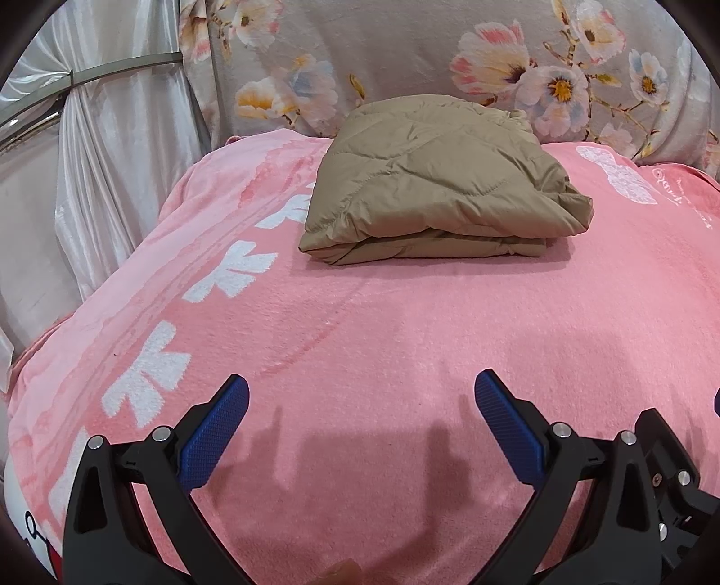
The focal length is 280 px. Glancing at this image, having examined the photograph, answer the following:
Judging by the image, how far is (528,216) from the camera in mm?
193

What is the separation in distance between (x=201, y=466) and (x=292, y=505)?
0.311ft

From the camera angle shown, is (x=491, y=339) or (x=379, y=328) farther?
(x=379, y=328)

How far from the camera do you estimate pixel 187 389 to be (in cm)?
19.7

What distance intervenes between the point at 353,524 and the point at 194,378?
178 mm

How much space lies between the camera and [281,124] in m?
0.64

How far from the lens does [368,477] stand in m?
0.14

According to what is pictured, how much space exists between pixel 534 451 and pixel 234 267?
1.150 feet

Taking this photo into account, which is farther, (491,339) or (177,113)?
(177,113)

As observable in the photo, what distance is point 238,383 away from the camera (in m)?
0.10

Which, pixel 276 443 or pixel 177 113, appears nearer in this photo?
pixel 276 443

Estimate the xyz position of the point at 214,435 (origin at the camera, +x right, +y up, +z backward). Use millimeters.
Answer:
(-50, -50, -77)

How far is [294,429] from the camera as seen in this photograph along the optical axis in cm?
16.5

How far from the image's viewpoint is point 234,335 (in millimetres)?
238

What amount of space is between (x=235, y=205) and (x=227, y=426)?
50.7cm

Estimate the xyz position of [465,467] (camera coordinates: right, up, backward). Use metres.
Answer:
(0.061, -0.101, -0.128)

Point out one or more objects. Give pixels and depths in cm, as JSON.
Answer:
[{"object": "tan quilted jacket", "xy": [431, 184], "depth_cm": 22.7}, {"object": "floral fabric", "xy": [405, 59], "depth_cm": 42.6}, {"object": "pink blanket", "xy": [405, 341], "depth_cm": 20.3}]

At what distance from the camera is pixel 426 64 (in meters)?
0.42
